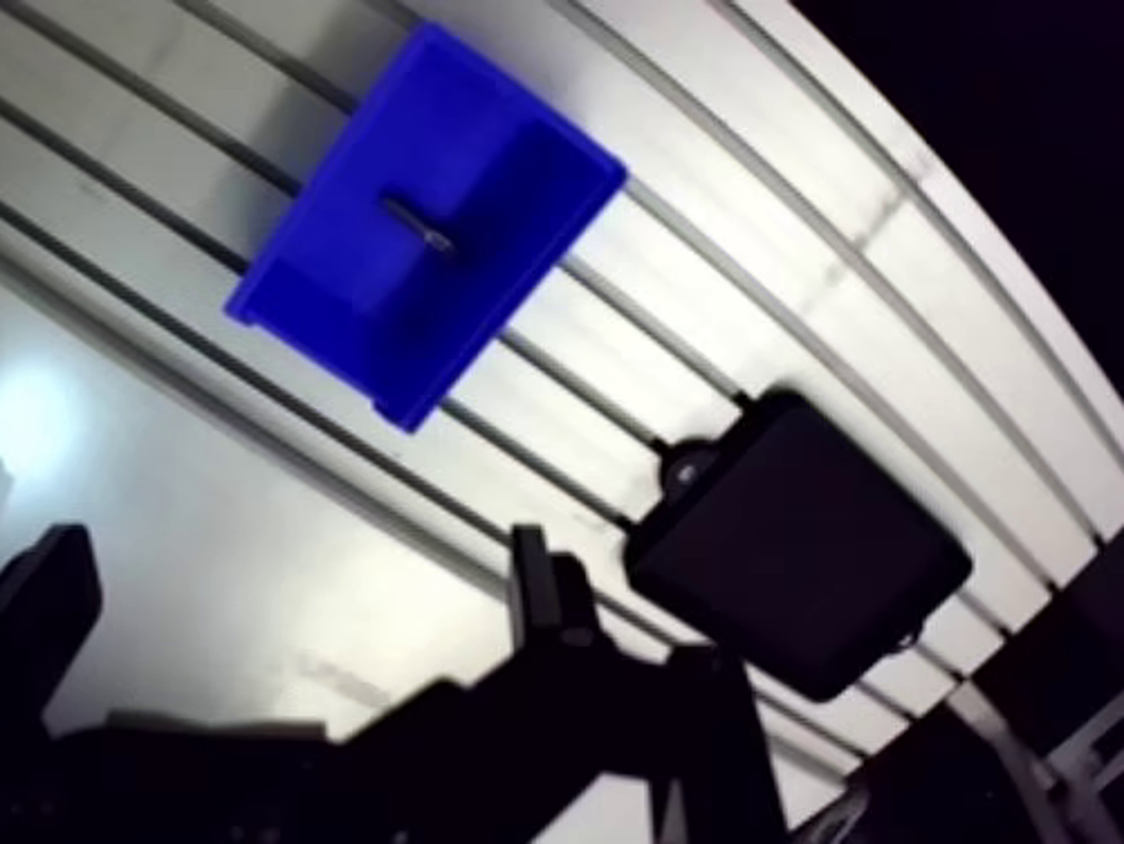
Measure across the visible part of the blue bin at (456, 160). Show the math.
True size ≈ 9.9 cm
Edge pixels: (324, 161), (517, 304)
Size in the image = sqrt((517 - 324)^2 + (304 - 161)^2) = 240 px
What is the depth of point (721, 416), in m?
0.456
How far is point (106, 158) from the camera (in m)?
0.396
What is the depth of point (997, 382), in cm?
43.6
